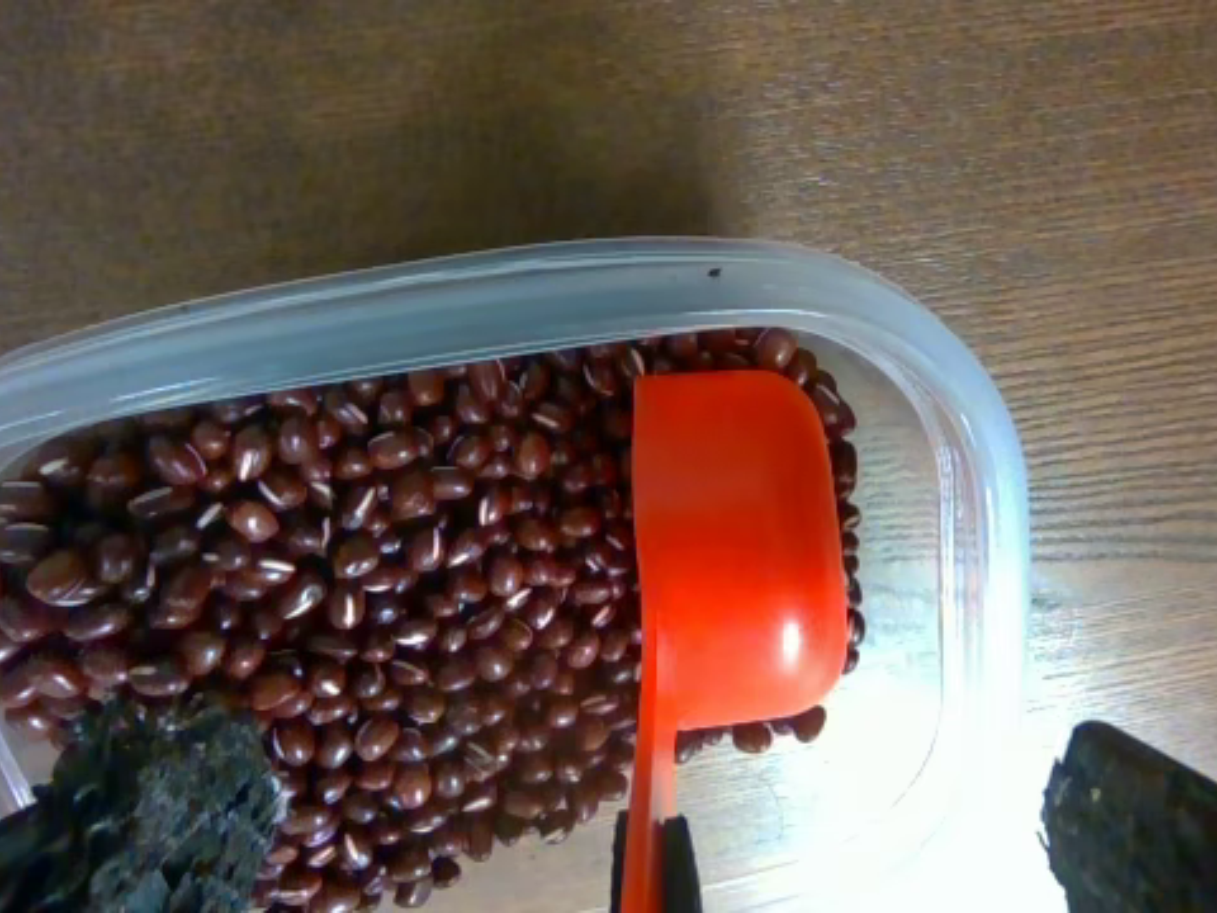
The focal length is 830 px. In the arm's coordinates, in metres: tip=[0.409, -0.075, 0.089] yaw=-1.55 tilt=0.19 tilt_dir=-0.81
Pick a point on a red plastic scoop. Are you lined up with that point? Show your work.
Red plastic scoop: pixel (736, 523)
Going straight down, the gripper lands at: (628, 568)
Gap right in the picture ~ 0.015 m
Gap up in the picture ~ 0.015 m
Picture right, in the arm's axes = (cos(yaw), sin(yaw)) = (cos(-1.55), sin(-1.55)) = (0.021, -1.000)
Picture up, in the arm's axes = (-sin(yaw), cos(yaw)) = (1.000, 0.021)
Move = gap right * picture right + gap up * picture up = 0.015 * (0.021, -1.000) + 0.015 * (1.000, 0.021) = (0.015, -0.015) m
Goal = tip + move = (0.409, -0.075) + (0.015, -0.015) = (0.424, -0.090) m
Distance to move = sqrt(0.015**2 + (-0.015)**2) = 0.021 m
Lined up (within 0.02 m)? 0.021 >= 0.02, so no
